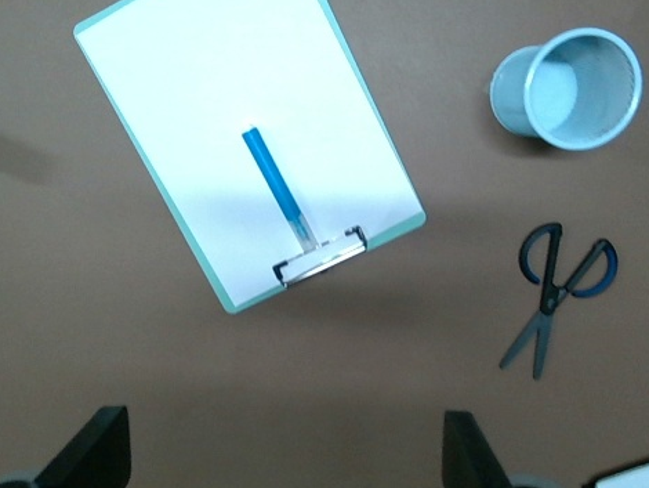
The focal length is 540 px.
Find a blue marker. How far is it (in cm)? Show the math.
Pixel: (254, 140)
Edges: (248, 130), (311, 250)
Size in the image = √((311 - 248)² + (250 - 130)²) = 136 px
True size ≈ 12.9 cm
Depth = focal length · true size / size in the image = 540 · 12.9 / 136 = 51.2 cm
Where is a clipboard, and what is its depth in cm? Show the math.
Pixel: (229, 47)
Edges: (149, 170), (356, 67)
Size in the image = √((356 - 149)² + (170 - 67)²) = 231 px
True size ≈ 22.1 cm
Depth = focal length · true size / size in the image = 540 · 22.1 / 231 = 51.7 cm
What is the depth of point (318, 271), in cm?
52.8
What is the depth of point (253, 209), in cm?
52.2
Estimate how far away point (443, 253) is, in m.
0.529
